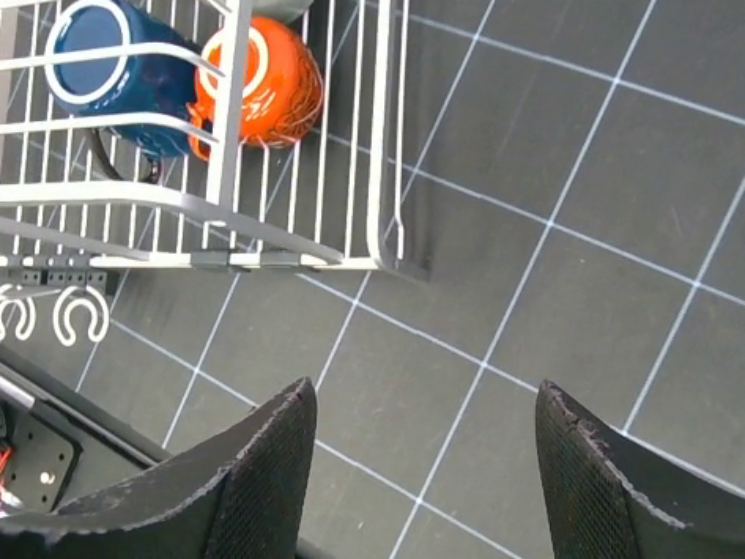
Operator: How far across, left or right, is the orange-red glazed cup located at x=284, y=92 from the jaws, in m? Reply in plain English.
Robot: The lateral shift required before the jaws line up with the orange-red glazed cup located at x=284, y=92 is 0.096 m left.
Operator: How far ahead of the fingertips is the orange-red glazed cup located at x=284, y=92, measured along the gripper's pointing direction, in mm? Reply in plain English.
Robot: Along where the gripper points, the separation between its tips and the orange-red glazed cup located at x=284, y=92 is 283 mm.
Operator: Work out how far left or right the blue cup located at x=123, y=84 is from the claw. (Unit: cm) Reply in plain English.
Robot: Measured sideways from the fingers, the position of the blue cup located at x=123, y=84 is 19.7 cm left.
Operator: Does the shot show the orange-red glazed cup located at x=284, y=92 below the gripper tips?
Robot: No.
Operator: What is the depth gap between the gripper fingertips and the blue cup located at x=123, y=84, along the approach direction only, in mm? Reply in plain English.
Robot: Projected onto the approach axis, the distance from the fingertips to the blue cup located at x=123, y=84 comes to 280 mm.
